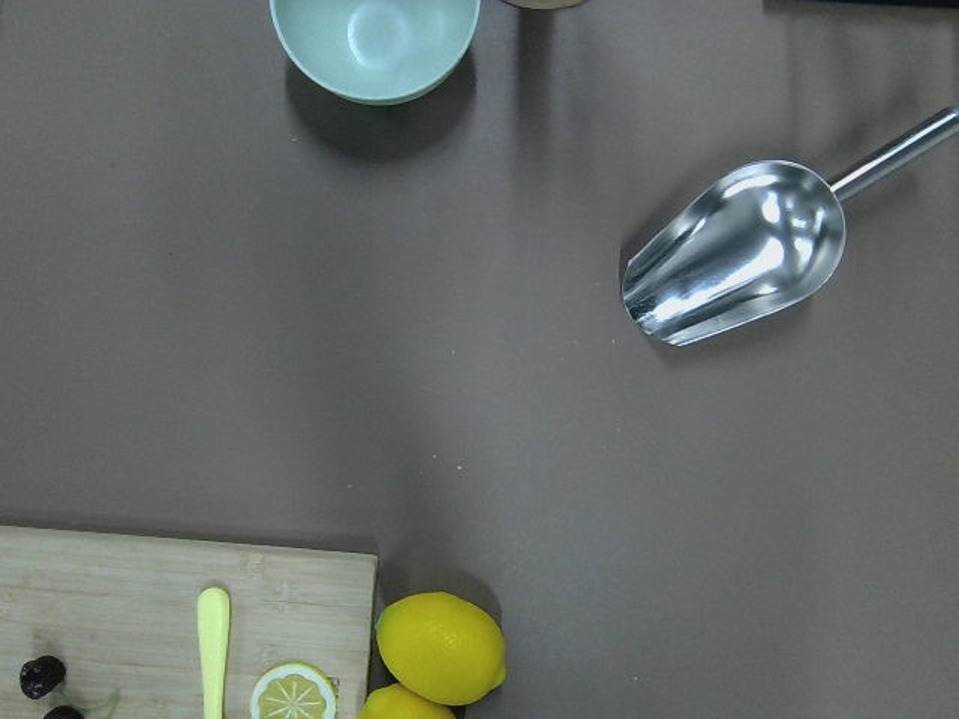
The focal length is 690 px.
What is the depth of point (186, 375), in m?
0.496
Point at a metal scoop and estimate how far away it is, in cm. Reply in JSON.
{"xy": [760, 240], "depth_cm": 47.5}
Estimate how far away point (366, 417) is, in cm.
49.6
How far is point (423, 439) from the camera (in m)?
0.497
